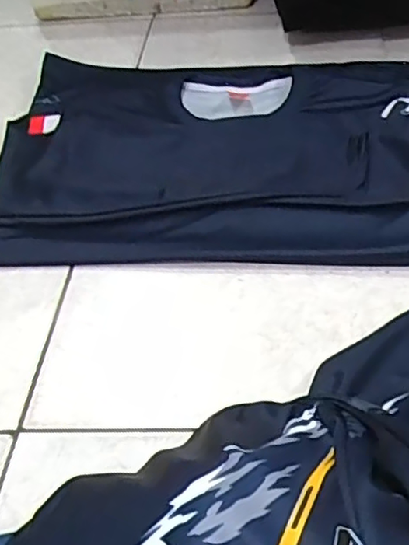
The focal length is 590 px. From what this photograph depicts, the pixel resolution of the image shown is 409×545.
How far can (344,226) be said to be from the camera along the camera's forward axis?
631 mm

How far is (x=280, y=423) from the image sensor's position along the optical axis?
14.93 inches

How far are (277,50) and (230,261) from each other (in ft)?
1.569

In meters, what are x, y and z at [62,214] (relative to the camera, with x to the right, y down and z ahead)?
(-0.163, -0.069, 0.703)

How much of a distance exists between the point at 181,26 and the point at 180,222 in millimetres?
482

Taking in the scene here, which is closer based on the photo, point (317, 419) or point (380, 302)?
point (317, 419)

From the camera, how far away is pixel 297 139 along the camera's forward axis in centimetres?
72.7

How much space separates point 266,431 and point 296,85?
586mm

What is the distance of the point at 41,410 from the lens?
54.8cm

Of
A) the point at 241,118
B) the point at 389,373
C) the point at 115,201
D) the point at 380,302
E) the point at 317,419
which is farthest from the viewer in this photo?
the point at 241,118

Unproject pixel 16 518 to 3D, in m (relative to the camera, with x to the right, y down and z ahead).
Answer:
(-0.144, 0.189, 0.483)

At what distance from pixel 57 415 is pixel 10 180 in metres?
0.322

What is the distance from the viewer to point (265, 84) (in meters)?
0.827

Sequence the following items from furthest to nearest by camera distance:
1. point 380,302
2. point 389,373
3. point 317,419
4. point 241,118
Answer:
point 241,118, point 380,302, point 389,373, point 317,419

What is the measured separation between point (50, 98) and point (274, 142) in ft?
1.084

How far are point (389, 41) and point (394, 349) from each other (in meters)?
0.624

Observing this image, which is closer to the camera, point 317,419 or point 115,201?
point 317,419

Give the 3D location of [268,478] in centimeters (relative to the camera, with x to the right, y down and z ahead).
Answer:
(3.3, 10.5, 30.5)

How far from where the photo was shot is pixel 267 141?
2.410 ft

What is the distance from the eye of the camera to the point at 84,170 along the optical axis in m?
0.743

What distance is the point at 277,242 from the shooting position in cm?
64.3

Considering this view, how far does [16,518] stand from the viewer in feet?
1.584

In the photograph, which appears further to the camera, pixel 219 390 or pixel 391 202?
pixel 391 202
